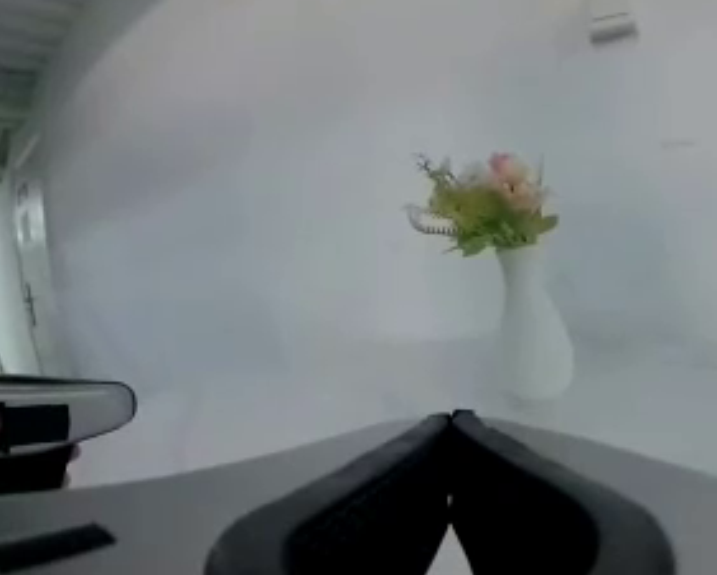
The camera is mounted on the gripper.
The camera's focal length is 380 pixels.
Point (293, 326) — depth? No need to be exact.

Somewhere near 125 cm.

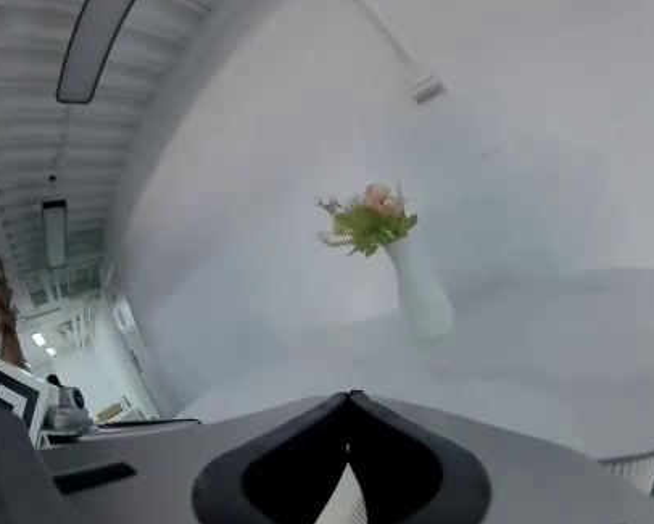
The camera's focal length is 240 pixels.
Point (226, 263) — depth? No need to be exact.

Somewhere near 136 cm.

